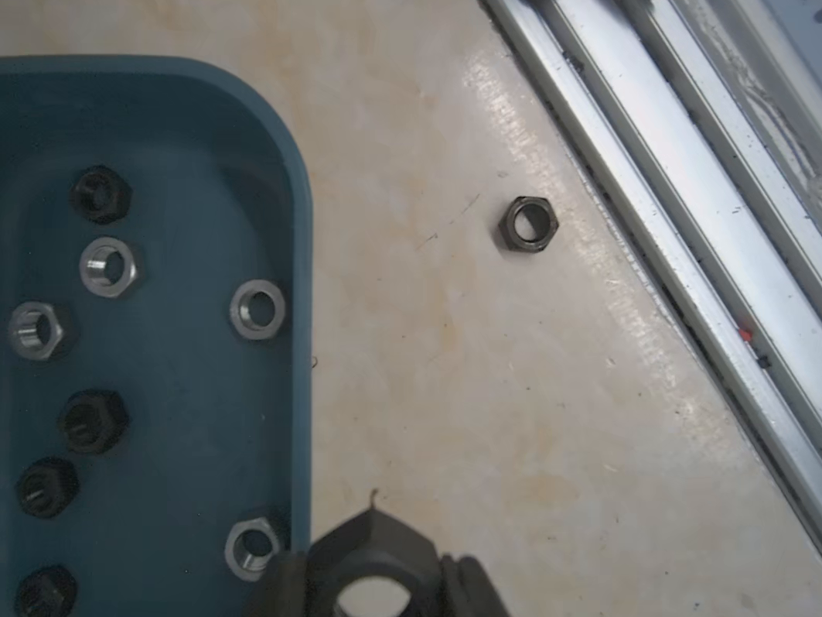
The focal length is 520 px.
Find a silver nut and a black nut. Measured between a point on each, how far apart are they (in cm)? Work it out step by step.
Silver nut: pixel (95, 264), depth ≈ 22.4 cm
Black nut: pixel (95, 416), depth ≈ 22.3 cm
Offset in the image plane ≈ 6.1 cm
Depth offset = 22.4 - 22.3 = 0.1 cm
Distance = sqrt(offset in the image plane^2 + depth offset^2) = sqrt(6.1^2 + 0.1^2) = 6.1 cm
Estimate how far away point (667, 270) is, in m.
0.217
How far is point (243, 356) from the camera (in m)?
0.227
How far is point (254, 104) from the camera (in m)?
0.164
